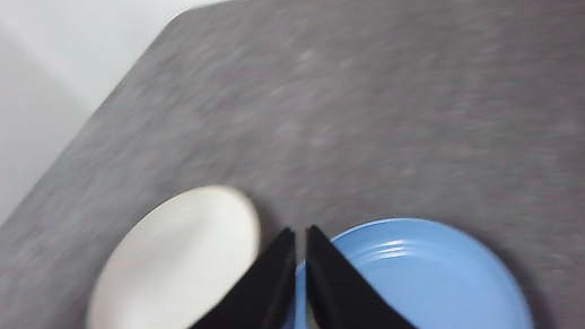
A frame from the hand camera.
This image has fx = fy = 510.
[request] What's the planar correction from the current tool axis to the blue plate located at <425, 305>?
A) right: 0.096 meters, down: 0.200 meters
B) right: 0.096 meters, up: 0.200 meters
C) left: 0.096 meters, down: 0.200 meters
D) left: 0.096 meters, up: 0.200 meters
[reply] A) right: 0.096 meters, down: 0.200 meters
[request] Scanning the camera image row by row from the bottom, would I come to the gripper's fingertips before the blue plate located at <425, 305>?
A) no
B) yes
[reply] A) no
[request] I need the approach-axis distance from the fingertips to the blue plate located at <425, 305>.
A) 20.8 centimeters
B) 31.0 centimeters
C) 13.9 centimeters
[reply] A) 20.8 centimeters
